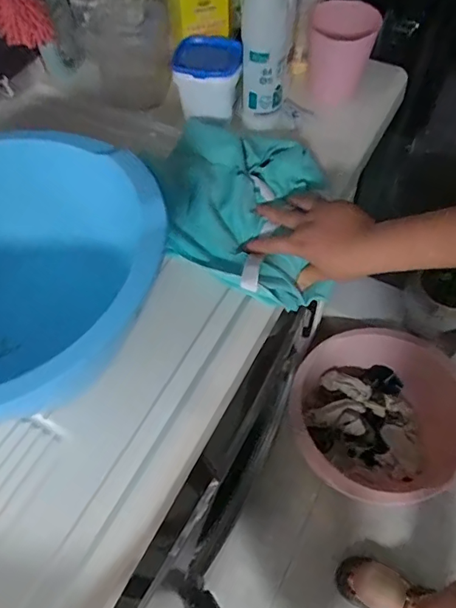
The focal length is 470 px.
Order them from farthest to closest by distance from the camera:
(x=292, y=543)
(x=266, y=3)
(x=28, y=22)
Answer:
(x=292, y=543) → (x=28, y=22) → (x=266, y=3)

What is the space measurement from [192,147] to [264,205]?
0.13 m

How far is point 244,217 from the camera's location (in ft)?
1.99

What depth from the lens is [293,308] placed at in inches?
22.62

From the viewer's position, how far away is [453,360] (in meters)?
1.33

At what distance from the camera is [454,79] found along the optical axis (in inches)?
39.49

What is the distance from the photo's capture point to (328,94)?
0.79 meters

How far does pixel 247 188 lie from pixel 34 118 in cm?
40.5

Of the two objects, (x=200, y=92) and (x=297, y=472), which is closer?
(x=200, y=92)

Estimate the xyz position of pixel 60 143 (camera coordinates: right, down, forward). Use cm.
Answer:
(-19.1, -18.2, 53.5)

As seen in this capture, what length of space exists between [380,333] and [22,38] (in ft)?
3.65

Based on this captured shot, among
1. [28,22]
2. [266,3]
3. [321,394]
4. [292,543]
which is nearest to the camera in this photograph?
[266,3]

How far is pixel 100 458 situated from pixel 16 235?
284mm

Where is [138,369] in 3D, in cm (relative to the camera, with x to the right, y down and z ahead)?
(-11.0, 8.1, 58.0)

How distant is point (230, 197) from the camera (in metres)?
0.62

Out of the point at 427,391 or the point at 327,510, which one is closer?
the point at 327,510

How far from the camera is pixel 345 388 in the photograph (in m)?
1.37

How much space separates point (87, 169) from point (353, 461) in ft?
3.52

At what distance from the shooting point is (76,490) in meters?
0.55

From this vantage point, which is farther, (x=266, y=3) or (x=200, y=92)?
(x=200, y=92)

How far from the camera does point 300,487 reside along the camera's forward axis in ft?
4.04

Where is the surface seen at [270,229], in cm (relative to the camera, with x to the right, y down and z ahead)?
(5.4, -9.5, 59.9)

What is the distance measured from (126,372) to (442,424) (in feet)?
3.61
